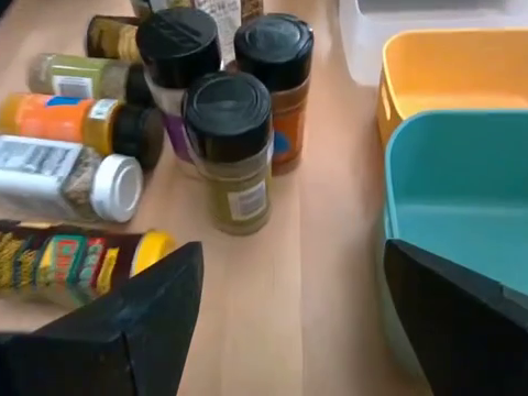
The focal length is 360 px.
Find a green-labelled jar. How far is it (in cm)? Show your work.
Pixel: (228, 97)
Opposite edges: (190, 156), (271, 150)
Span in pixels = √((271 − 190)² + (156 − 150)²) = 81 px
True span ≈ 4.1 cm
Depth = focal length × true span ÷ span in pixels = 360 × 4.1 ÷ 81 = 18.2 cm
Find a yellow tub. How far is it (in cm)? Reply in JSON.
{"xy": [464, 67], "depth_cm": 28.3}
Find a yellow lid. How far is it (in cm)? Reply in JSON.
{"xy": [156, 245], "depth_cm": 20.0}
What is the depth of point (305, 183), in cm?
27.3
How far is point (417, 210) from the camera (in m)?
0.249
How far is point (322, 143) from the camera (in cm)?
29.2
